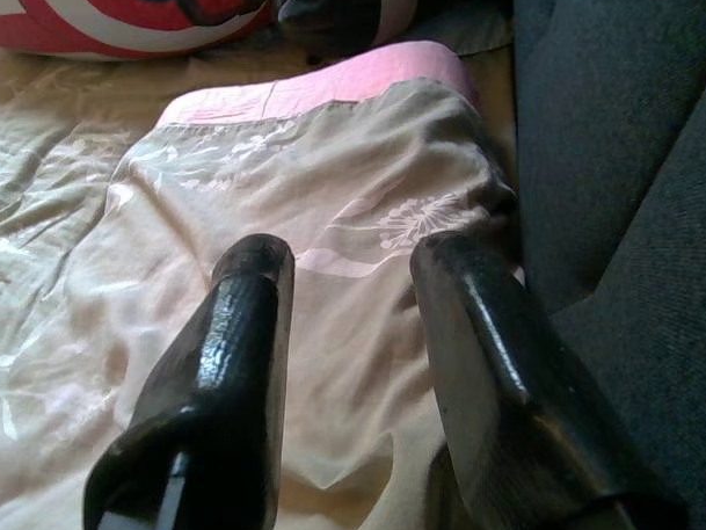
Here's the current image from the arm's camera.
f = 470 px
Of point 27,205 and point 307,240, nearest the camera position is point 307,240.
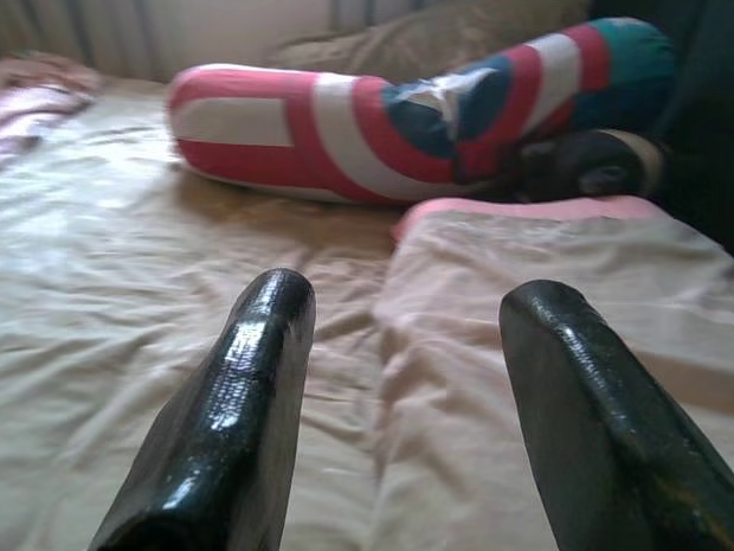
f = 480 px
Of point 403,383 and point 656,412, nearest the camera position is point 656,412.
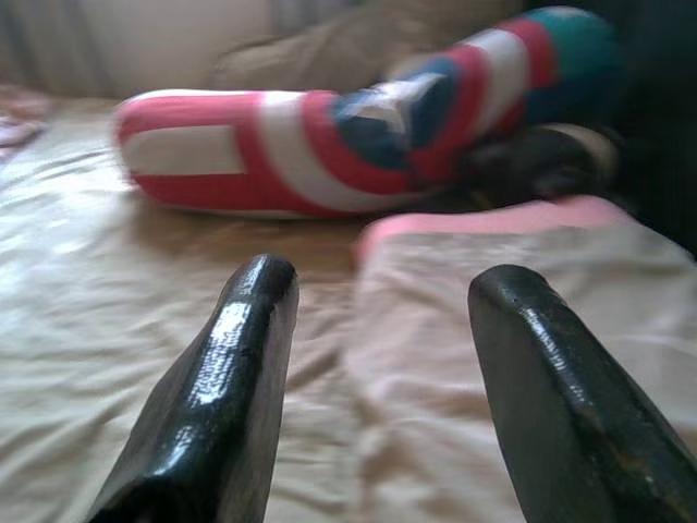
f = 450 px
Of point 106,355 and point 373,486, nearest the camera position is point 373,486.
